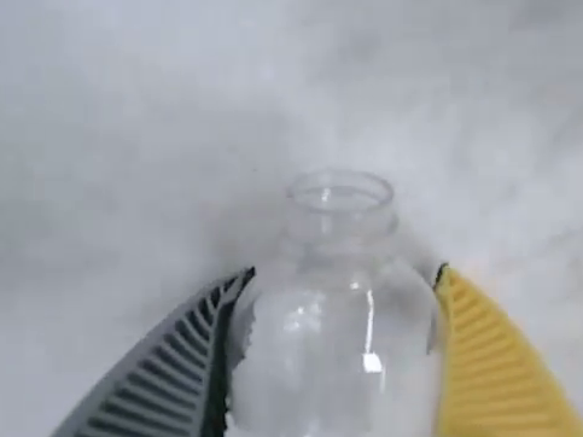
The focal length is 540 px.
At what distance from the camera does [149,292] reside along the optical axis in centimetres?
13.0

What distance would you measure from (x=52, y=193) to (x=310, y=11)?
69mm

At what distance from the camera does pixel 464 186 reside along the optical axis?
12.0cm

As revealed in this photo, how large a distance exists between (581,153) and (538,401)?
0.191 ft

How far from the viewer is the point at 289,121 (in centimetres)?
11.7

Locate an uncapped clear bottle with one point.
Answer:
[339,202]

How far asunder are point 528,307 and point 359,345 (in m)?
0.053

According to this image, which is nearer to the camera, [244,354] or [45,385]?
[244,354]

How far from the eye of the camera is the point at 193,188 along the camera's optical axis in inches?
4.80

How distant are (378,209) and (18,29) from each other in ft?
0.273

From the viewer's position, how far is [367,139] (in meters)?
0.117

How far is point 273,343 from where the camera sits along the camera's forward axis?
0.337ft

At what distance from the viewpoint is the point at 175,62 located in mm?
113

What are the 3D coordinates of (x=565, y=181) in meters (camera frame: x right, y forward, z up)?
(0.061, 0.119, 0.008)

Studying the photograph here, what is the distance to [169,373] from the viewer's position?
9.4 cm

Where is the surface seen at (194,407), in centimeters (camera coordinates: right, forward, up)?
(-1.5, 8.8, -3.0)
